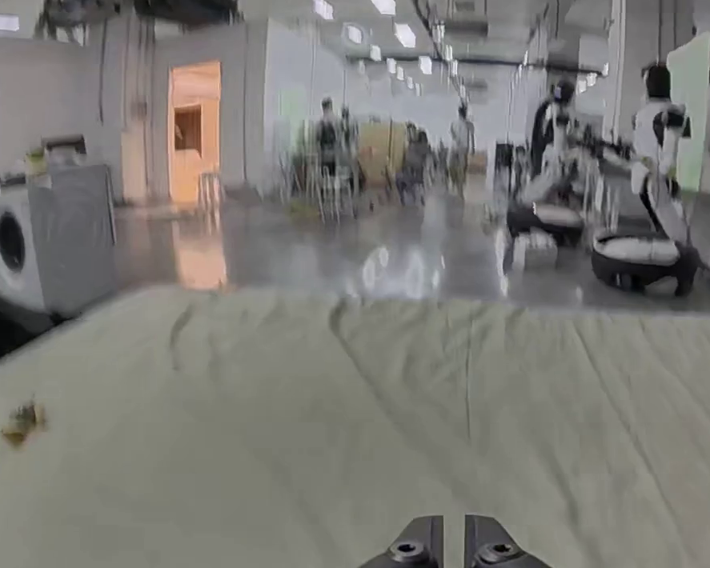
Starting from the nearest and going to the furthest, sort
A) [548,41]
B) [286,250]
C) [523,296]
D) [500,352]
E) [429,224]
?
[500,352]
[523,296]
[286,250]
[429,224]
[548,41]

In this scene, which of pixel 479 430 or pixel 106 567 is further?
pixel 479 430

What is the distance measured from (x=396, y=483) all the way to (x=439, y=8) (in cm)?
795.5

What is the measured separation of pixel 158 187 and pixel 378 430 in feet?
26.129

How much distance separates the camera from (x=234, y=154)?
7.203 m

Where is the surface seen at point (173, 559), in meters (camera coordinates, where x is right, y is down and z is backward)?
(-0.183, 0.248, -0.359)

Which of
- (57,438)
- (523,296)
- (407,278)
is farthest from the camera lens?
(407,278)

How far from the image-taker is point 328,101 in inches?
287.61

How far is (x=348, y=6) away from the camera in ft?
22.440

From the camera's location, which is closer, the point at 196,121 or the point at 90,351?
the point at 90,351

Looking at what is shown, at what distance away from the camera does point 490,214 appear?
5333 mm

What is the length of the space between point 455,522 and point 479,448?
5.22 inches

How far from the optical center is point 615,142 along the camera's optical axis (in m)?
2.365

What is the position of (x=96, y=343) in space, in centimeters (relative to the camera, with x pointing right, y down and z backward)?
(-53.8, 10.9, -85.4)

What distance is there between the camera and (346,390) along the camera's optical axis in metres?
0.660

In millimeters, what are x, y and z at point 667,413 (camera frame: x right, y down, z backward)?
(448, 186, -534)

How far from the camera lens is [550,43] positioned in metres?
6.302

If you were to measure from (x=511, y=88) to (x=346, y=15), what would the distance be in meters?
3.016

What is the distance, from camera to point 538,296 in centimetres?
267.1

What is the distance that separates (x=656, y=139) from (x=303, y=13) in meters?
6.554

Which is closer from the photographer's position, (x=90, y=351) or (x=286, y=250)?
(x=90, y=351)

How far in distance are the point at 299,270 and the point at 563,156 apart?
2413 mm

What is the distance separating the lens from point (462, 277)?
10.354 feet
